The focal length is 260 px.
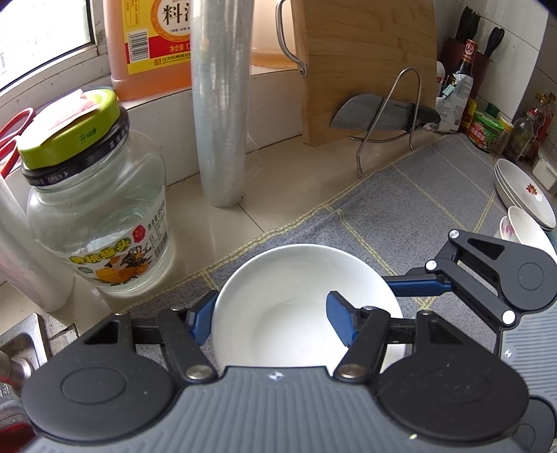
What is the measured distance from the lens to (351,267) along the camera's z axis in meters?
0.162

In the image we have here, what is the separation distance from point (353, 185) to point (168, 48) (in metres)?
0.251

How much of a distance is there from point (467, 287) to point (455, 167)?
1.233 ft

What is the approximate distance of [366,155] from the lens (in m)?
0.346

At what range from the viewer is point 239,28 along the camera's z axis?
0.138 m

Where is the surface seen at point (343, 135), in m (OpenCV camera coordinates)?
(0.075, -0.110, 0.269)

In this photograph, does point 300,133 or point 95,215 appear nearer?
point 95,215

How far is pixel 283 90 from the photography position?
0.936 feet

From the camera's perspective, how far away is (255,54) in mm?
259

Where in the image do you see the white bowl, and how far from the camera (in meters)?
(299, 299), 0.168 meters

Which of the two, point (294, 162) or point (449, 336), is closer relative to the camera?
point (449, 336)

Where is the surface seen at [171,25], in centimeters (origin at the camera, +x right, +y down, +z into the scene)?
(-9.0, -17.9, 15.6)

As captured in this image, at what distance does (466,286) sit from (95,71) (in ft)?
1.299

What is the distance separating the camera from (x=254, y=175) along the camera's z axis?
0.976 feet

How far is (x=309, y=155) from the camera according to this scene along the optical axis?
0.332m

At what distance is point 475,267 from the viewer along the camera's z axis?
12.2 centimetres

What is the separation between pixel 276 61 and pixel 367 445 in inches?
13.09

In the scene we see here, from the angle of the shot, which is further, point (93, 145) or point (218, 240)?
point (218, 240)
